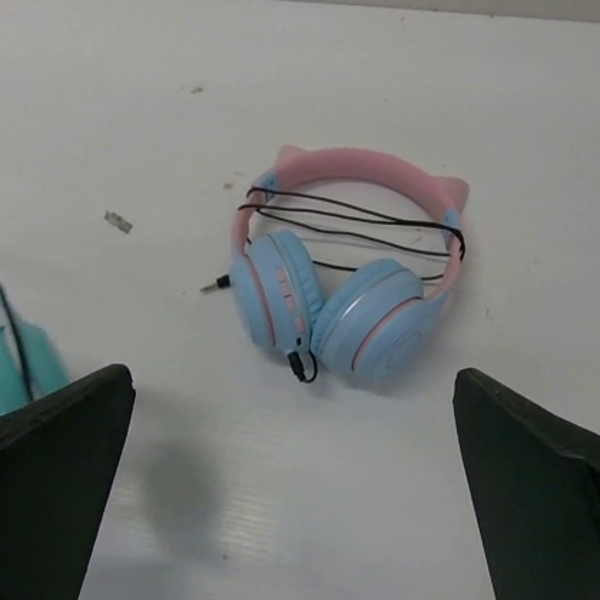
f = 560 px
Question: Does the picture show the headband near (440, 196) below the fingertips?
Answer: no

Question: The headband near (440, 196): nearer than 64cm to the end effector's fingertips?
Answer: yes

